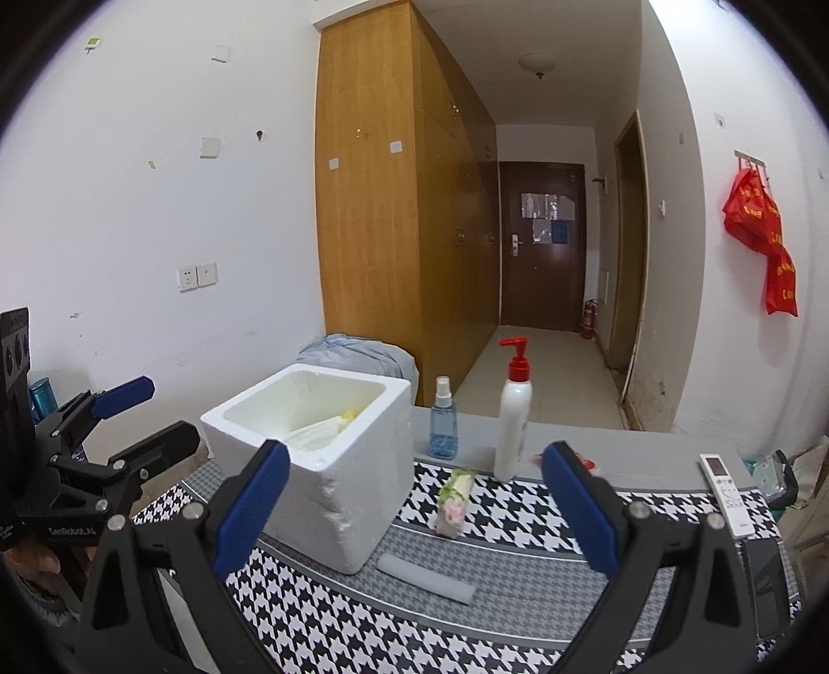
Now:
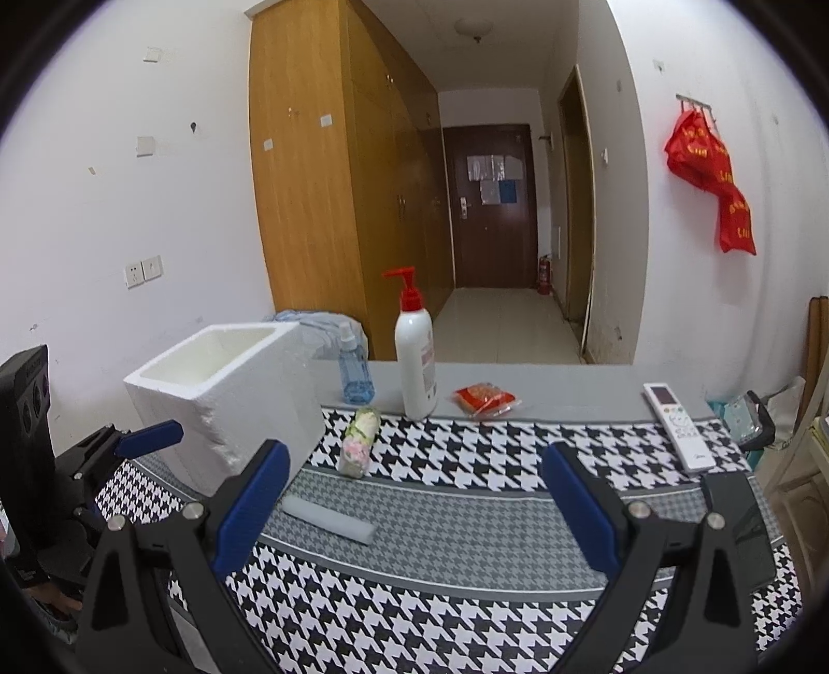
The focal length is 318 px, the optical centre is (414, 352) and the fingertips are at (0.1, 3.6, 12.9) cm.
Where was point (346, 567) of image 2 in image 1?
[448, 625]
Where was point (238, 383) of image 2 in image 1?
[359, 451]
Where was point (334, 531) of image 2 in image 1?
[434, 591]
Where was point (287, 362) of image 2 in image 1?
[398, 423]
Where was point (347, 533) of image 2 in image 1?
[447, 593]
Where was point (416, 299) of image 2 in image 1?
[525, 370]
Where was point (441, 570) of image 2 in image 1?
[536, 626]
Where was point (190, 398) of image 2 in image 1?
[315, 470]
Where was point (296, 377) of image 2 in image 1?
[402, 437]
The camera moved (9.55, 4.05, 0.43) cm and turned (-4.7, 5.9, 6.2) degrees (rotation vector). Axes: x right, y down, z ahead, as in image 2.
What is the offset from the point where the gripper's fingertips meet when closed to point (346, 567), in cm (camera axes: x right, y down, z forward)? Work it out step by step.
Match in image 1: (448, 625)
Lens distortion: too large to triangulate
Depth ≈ 23.2 cm
Right of the camera ≈ -6.1 cm
Down from the camera ≈ 19.2 cm
Offset = (right, down, depth) - fingertips = (-6.1, 19.2, 23.2) - (0.1, 3.6, 12.9) = (-6.2, 15.6, 10.3) cm
Would the fingertips close on that exact spot? no
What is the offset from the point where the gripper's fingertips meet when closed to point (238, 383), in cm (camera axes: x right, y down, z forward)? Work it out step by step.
Match in image 1: (359, 451)
Lens distortion: too large to triangulate
Depth ≈ 25.7 cm
Right of the camera ≈ -16.1 cm
Down from the camera ≈ 2.9 cm
Offset = (right, down, depth) - fingertips = (-16.1, 2.9, 25.7) - (0.1, 3.6, 12.9) = (-16.2, -0.7, 12.8) cm
Would the fingertips close on that exact spot? no
